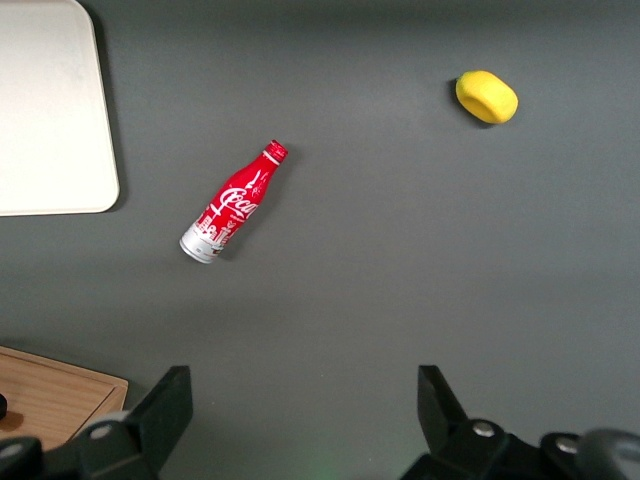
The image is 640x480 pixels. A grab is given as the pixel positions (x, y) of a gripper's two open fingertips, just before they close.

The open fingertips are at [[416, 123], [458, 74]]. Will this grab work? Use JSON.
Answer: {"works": false, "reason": "slips"}

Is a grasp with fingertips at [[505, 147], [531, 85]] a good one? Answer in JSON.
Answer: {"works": false, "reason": "misses"}

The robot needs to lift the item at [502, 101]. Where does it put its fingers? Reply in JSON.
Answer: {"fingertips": [[465, 125], [504, 70]]}

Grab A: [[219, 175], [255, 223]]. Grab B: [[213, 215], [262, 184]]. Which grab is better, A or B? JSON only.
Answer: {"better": "A", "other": "too_narrow"}

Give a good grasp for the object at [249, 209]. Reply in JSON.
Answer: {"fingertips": [[216, 181], [259, 217]]}

